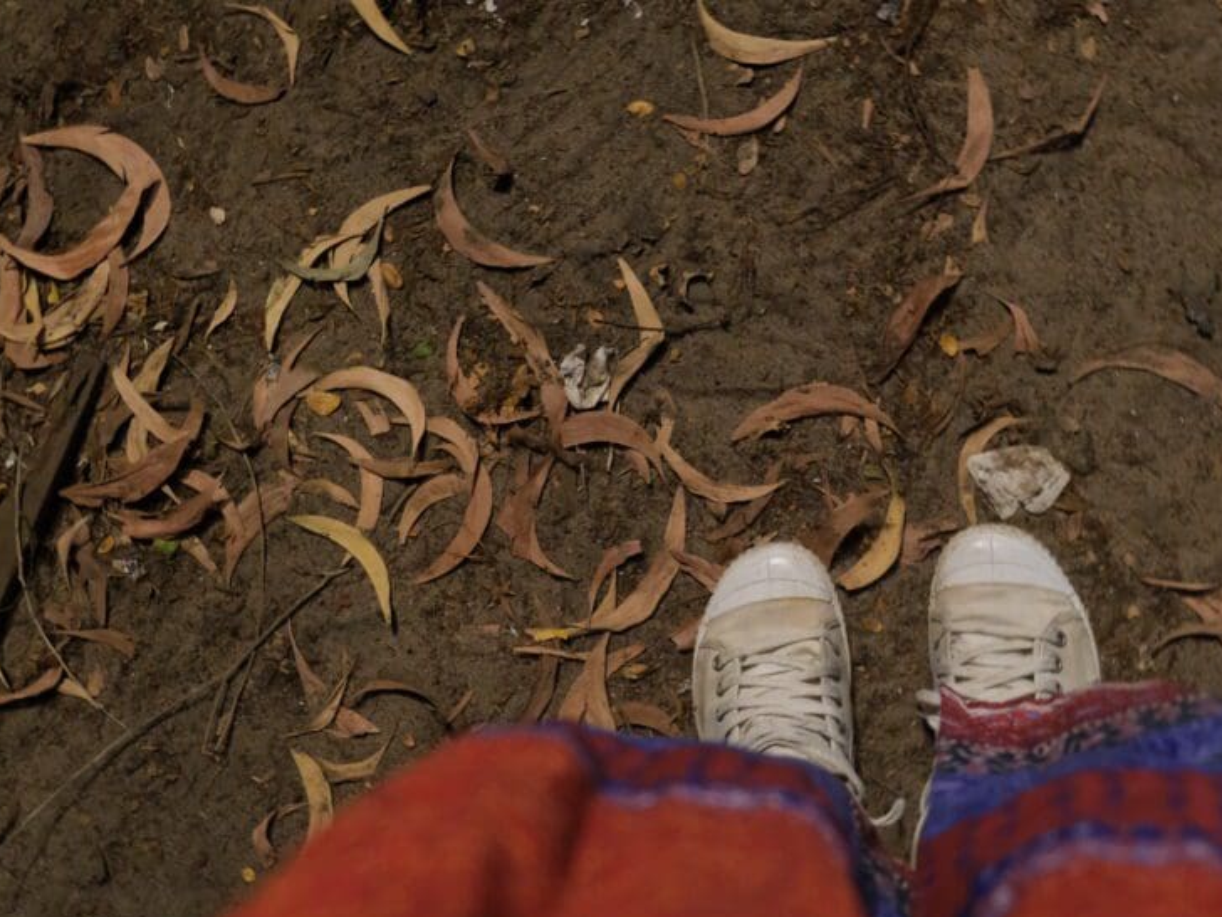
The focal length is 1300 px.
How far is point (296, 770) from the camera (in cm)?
86.1
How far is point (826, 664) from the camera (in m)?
0.822
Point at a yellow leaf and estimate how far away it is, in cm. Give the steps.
Pixel: (355, 551)
Edge pixels: (316, 514), (393, 623)
Size in the image = sqrt((393 - 316)^2 + (623 - 514)^2) = 133 px
True size ≈ 8.9 cm
Distance = focal length * true size / size in the image = 1300 * 8.9 / 133 = 87.0 cm
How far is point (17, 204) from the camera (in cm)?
92.1
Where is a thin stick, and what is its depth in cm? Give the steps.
Pixel: (170, 707)
Edge pixels: (0, 842), (344, 570)
Size in the image = sqrt((344 - 0)^2 + (842 - 570)^2) = 439 px
True size ≈ 29.3 cm
Distance = focal length * true size / size in the image = 1300 * 29.3 / 439 = 86.8 cm
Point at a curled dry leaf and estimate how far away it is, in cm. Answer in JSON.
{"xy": [1172, 373], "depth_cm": 83.2}
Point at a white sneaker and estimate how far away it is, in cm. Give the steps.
Pixel: (776, 660)
Edge pixels: (756, 548), (794, 756)
Size in the image = sqrt((794 - 756)^2 + (756 - 548)^2) = 211 px
True size ≈ 13.4 cm
Distance = focal length * true size / size in the image = 1300 * 13.4 / 211 = 82.6 cm
